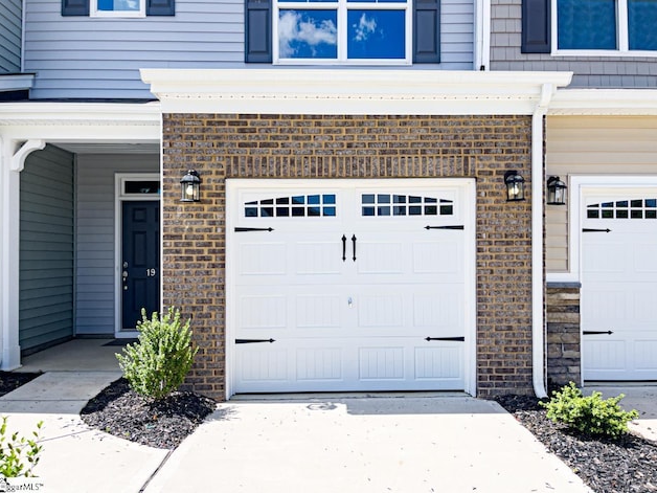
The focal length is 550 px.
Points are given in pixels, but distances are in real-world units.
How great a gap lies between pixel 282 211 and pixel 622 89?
390 centimetres

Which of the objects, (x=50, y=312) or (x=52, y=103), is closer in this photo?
(x=52, y=103)

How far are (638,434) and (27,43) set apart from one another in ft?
27.8

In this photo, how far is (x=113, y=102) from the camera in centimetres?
649

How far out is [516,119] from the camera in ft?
18.6

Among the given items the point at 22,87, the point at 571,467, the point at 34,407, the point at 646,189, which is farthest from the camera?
the point at 22,87

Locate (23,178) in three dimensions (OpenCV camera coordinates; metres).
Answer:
(-4.04, -0.90, 7.27)

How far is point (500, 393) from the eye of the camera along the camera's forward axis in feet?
18.3

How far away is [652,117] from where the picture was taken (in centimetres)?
616

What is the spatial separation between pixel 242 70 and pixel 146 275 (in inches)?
180

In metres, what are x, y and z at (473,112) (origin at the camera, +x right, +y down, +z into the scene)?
(1.49, -1.38, 5.64)

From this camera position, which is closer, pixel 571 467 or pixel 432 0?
pixel 571 467

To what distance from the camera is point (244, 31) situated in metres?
7.31

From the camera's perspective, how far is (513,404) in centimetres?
528

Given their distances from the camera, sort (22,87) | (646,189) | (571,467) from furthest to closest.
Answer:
(22,87), (646,189), (571,467)

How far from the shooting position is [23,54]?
24.6ft

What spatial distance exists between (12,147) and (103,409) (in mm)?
3524

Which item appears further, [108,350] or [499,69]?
[108,350]

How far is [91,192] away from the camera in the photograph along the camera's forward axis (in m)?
8.69

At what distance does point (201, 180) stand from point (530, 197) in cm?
337

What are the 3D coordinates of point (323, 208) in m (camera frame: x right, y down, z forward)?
(-0.05, -0.40, 5.78)

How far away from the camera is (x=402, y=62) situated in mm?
7266

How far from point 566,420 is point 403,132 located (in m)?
3.07
